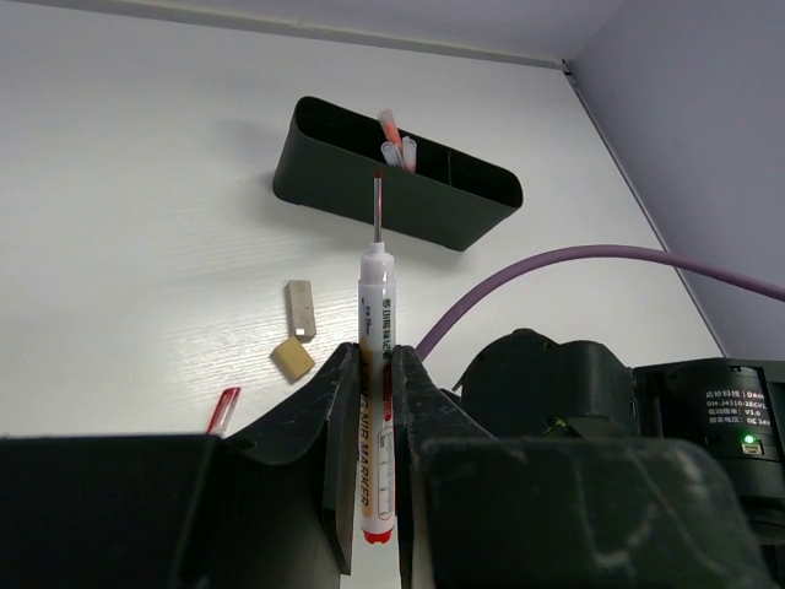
Q1. Grasp planning: width of the tan eraser at (x=290, y=355) in m? Use a full sentence.
A1. The tan eraser at (x=290, y=355) is roughly 0.027m across.

Q2. What is the Euclidean distance between the tan eraser at (x=290, y=355) and the marker at (x=377, y=266) in m? Use a full sentence.
A2. The marker at (x=377, y=266) lies at a distance from the tan eraser at (x=290, y=355) of about 0.288m.

Q3. Which of the tan eraser at (x=290, y=355) and the marker at (x=377, y=266) is at the front, depth-wise? Use a full sentence.
A3. Between the tan eraser at (x=290, y=355) and the marker at (x=377, y=266), the one more in the foreground is the marker.

